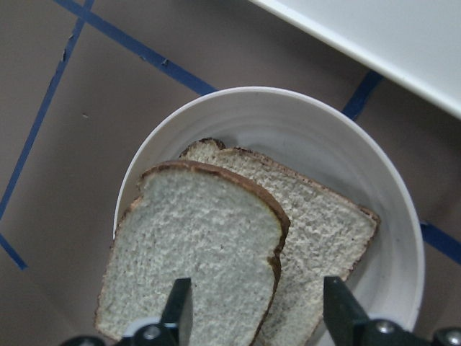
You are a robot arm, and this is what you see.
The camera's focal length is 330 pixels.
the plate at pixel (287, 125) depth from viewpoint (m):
0.203
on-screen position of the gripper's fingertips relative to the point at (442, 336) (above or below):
above
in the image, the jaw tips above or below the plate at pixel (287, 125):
below
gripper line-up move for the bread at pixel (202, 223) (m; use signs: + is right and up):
[-0.029, 0.028]
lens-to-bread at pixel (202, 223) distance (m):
0.186
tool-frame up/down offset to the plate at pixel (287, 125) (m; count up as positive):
0.083
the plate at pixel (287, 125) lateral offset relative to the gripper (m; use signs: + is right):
0.021
